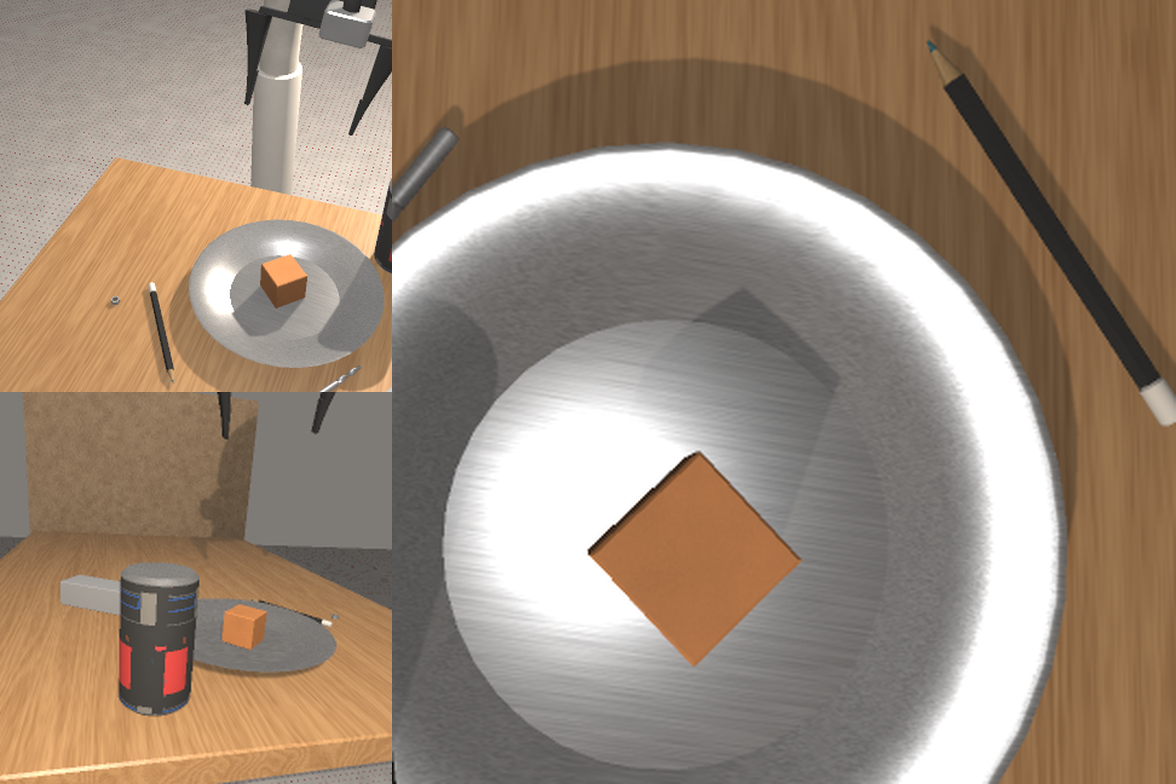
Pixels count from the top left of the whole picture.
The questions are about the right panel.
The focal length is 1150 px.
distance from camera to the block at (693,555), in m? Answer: It's 0.300 metres away.
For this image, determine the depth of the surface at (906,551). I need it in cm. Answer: Somewhere near 35.0 centimetres.
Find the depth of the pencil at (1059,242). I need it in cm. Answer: About 36.7 centimetres.
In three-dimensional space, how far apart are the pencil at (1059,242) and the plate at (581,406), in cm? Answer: Somewhere around 15.8 centimetres.
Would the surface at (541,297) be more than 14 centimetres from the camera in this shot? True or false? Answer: True
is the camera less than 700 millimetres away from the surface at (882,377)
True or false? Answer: True
